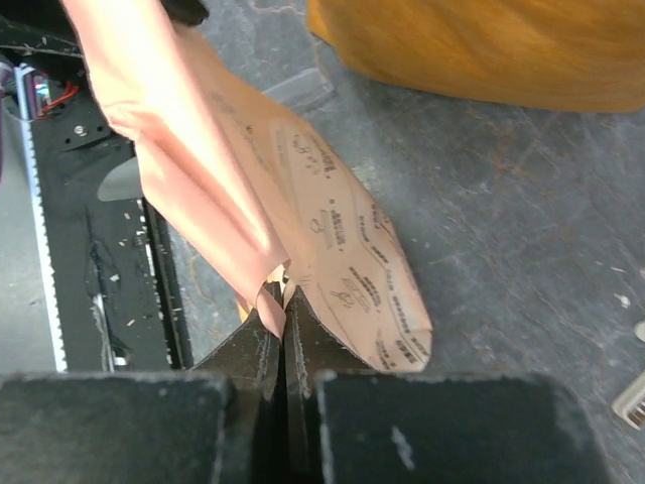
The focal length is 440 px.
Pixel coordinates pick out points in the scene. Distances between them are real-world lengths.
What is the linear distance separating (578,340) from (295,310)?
304mm

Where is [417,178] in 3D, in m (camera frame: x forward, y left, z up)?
(0.372, -0.079, 0.053)

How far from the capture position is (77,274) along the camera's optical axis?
420 millimetres

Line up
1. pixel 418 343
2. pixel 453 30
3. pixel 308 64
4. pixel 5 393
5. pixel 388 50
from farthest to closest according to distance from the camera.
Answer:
pixel 308 64
pixel 418 343
pixel 388 50
pixel 453 30
pixel 5 393

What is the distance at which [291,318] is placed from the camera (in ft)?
0.36

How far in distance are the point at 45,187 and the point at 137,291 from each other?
0.519ft

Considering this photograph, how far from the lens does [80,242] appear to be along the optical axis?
1.386ft

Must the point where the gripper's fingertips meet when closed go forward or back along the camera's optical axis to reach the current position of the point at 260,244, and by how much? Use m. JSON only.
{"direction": "back", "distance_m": 0.033}

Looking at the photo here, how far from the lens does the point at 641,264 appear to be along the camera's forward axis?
33.6cm

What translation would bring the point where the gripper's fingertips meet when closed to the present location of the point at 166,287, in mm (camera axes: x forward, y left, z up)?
(261, 137, -27)

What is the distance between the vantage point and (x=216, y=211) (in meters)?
0.11

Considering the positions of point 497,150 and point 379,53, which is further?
point 497,150

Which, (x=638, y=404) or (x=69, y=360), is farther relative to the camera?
(x=69, y=360)

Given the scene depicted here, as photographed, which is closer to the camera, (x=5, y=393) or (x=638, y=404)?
(x=5, y=393)

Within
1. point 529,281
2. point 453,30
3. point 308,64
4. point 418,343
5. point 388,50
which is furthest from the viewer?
point 308,64

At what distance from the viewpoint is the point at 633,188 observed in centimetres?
34.2

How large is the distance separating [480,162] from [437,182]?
0.04 meters

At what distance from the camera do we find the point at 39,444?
0.098 ft

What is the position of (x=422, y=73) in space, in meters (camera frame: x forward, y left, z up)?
(0.255, -0.057, 0.098)

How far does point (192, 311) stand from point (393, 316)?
0.665 ft

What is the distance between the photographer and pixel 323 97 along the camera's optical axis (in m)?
0.39

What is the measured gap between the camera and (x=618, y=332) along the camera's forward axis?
1.100ft

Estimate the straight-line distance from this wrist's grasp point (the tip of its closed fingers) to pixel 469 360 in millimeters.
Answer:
252

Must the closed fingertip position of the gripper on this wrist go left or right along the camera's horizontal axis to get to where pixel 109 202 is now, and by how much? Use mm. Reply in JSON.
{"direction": "left", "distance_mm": 201}

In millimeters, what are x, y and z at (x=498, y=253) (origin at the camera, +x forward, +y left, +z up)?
(355, -138, -9)

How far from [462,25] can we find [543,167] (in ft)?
0.71

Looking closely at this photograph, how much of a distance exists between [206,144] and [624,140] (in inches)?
13.88
